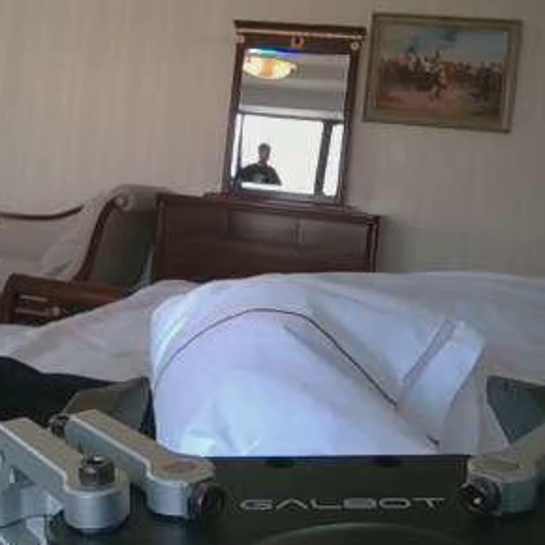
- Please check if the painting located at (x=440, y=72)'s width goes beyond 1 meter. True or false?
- False
